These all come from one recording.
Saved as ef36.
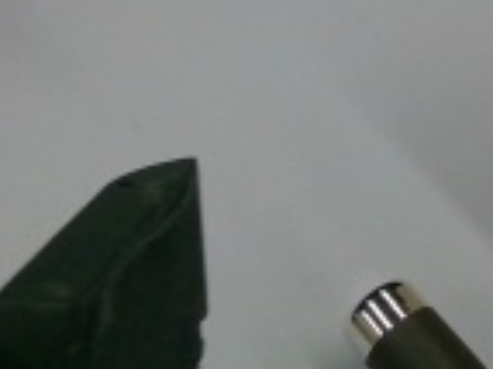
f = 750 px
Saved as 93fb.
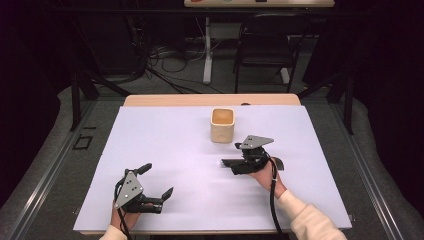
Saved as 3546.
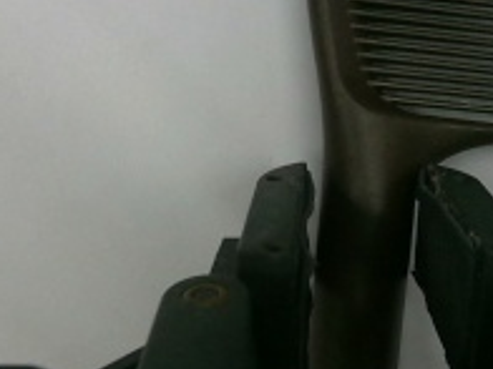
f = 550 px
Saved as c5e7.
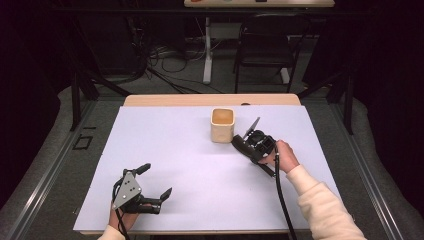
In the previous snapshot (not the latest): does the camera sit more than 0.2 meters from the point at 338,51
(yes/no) no
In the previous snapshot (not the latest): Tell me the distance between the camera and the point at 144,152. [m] 0.118
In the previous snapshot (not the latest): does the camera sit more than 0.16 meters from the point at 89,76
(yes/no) no
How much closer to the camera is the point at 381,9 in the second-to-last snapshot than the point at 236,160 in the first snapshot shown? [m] 0.126
